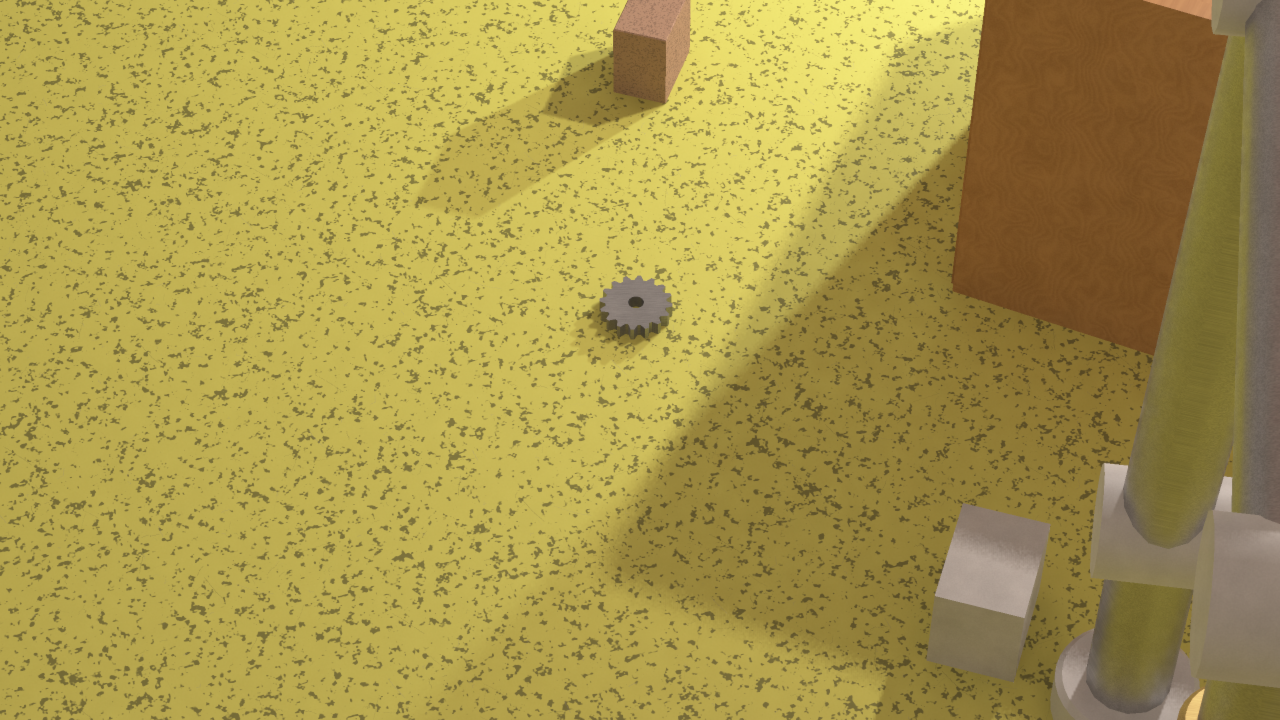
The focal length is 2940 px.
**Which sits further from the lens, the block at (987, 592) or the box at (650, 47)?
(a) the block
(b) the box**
(b)

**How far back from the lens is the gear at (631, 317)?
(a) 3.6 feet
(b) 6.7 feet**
(b)

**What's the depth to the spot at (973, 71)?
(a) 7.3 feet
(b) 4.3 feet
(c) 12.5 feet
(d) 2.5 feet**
(a)

